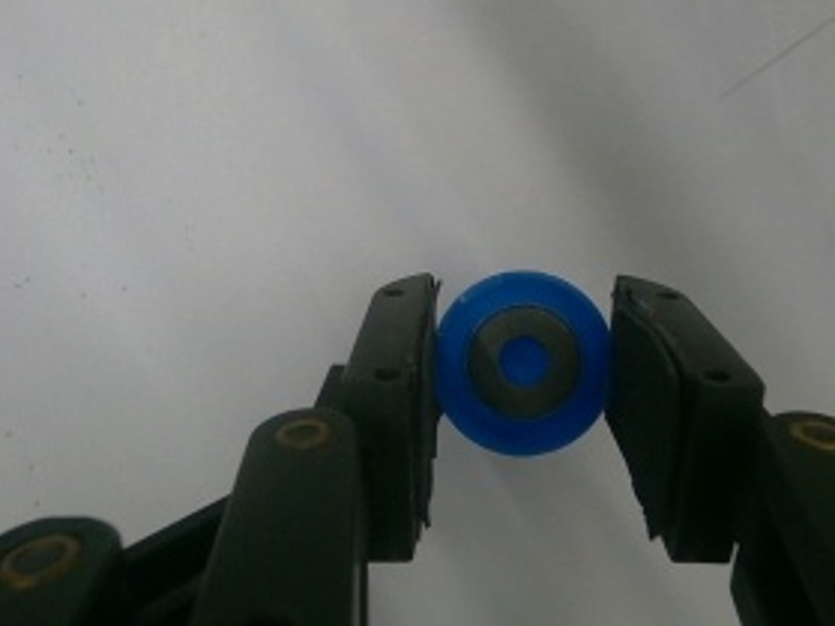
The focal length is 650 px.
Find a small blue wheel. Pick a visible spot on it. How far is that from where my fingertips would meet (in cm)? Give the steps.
Where the fingertips would meet: pixel (523, 352), depth ~ 11.2 cm
Small blue wheel: pixel (522, 333), depth ~ 8.7 cm
Ahead = object depth - fingertip depth = 8.7 - 11.2 = -2.5 cm
Right of the fingertips ~ -0.2 cm
Down from the fingertips ~ -0.4 cm
Distance = sqrt(ahead**2 + right**2 + down**2) = sqrt((-2.5)**2 + (-0.2)**2 + (-0.4)**2) = 2.5 cm
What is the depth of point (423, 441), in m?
0.080
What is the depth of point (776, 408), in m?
0.148
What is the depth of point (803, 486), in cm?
6.0
